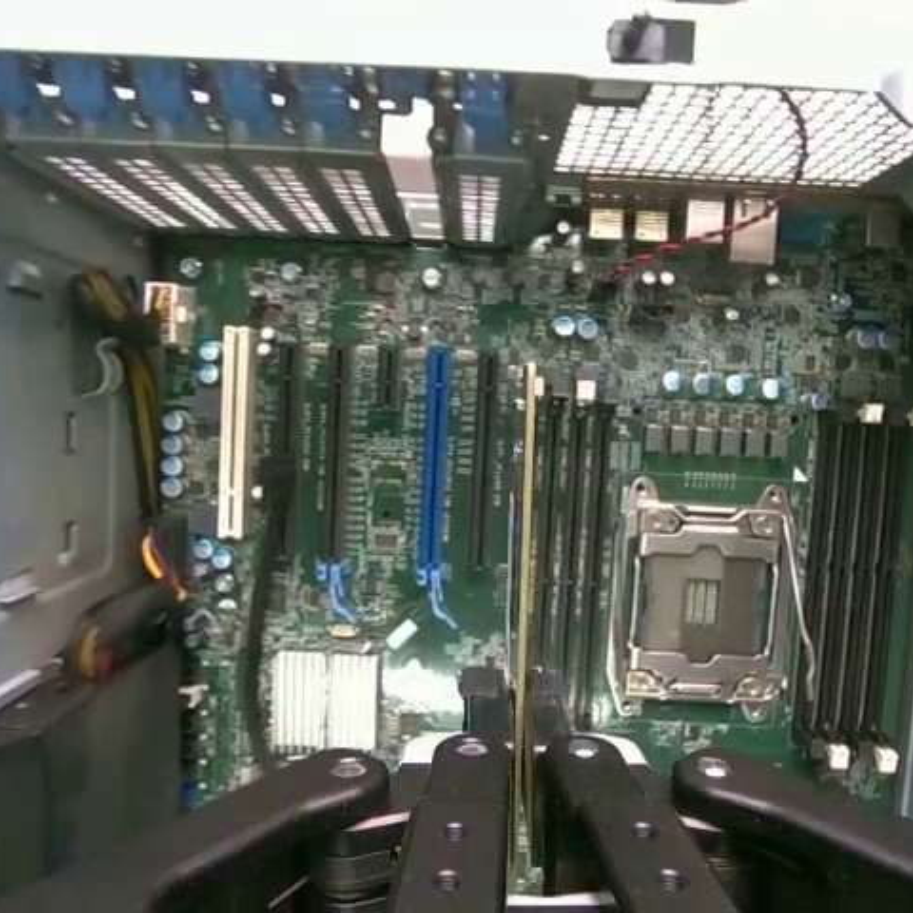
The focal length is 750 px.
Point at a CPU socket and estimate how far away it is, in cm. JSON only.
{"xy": [699, 619], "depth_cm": 31.9}
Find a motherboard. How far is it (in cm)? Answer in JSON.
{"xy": [695, 423], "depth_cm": 31.6}
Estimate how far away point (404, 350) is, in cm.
31.5
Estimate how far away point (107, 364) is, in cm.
26.7
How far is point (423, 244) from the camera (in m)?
0.312
